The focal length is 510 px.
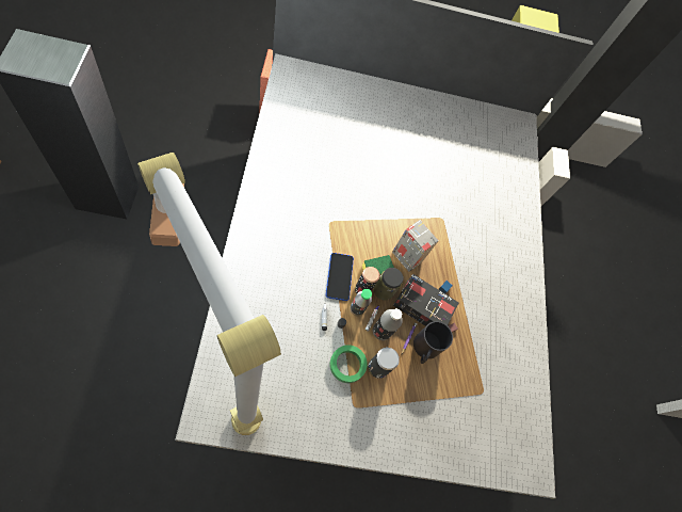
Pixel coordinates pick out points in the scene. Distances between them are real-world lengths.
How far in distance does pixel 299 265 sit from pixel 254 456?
0.85m

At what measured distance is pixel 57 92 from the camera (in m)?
1.59

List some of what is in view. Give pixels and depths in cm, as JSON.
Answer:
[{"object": "box", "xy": [415, 245], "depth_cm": 159.2}, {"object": "jar", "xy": [388, 284], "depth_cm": 154.8}, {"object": "mug", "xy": [435, 338], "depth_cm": 162.5}]

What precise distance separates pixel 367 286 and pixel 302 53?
102.1cm

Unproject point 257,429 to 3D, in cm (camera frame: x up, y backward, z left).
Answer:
(-47.8, -140.5, 23.1)

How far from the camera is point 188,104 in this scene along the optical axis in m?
2.64

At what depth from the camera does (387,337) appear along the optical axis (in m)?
1.57

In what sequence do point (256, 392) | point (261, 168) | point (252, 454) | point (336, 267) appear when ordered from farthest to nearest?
point (252, 454) → point (261, 168) → point (336, 267) → point (256, 392)

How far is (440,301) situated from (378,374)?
0.31 m

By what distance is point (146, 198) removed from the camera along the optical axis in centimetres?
237.3

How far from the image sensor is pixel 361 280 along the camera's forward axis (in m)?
1.55

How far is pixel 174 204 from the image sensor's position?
879 millimetres

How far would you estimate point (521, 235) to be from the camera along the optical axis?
6.095ft

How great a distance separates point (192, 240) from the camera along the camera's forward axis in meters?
0.81

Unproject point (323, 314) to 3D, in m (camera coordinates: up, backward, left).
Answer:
(-0.181, -1.585, 0.055)

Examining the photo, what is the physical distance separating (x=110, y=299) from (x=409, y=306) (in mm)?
1317

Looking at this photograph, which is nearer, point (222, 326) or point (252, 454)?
point (222, 326)

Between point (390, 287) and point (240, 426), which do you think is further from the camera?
point (390, 287)
